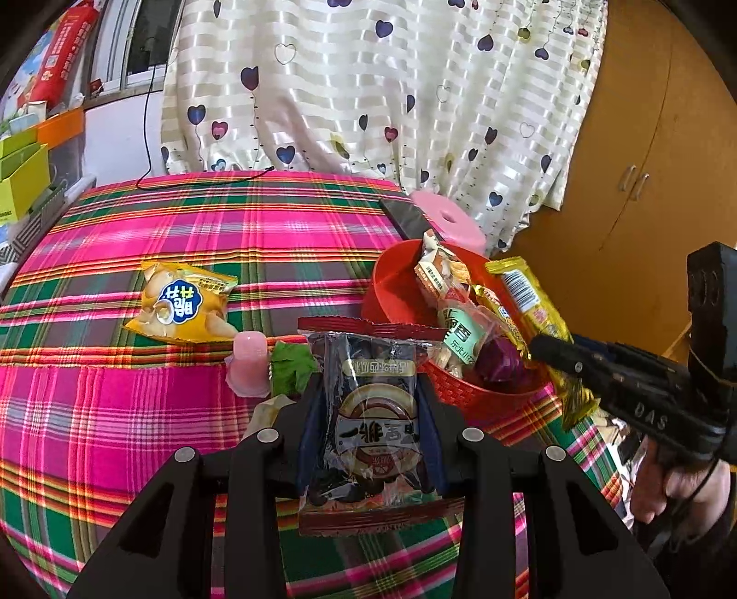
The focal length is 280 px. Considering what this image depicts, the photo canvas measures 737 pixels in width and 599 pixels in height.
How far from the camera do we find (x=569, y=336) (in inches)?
6.20

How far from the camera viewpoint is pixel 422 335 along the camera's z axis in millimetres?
120

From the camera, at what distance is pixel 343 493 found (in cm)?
8.2

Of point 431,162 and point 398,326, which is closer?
point 398,326

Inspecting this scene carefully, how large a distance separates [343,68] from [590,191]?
0.835 metres

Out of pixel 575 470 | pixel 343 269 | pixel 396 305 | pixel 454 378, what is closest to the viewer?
pixel 575 470

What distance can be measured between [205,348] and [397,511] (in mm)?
203

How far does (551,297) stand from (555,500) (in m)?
1.043

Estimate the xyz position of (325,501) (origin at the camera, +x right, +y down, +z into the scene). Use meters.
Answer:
(-0.014, 0.065, 0.079)

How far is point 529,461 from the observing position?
0.067 m

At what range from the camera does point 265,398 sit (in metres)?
0.200

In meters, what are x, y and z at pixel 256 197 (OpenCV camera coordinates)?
(-0.189, -0.192, 0.435)

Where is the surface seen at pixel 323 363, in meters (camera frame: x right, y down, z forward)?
(-0.017, 0.022, 0.111)

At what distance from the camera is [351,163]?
63.1 cm

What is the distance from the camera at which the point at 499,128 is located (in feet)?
2.280

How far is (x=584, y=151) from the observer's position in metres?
0.634

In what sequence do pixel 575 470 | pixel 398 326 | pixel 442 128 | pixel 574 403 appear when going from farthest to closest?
pixel 442 128, pixel 574 403, pixel 398 326, pixel 575 470

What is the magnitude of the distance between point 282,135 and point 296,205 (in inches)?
10.44

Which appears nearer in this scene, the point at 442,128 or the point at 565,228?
the point at 442,128

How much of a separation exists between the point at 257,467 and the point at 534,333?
0.177 metres

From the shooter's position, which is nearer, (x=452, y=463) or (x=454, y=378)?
(x=452, y=463)

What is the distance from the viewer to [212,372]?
7.90 inches

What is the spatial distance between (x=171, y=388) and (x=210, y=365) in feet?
0.133
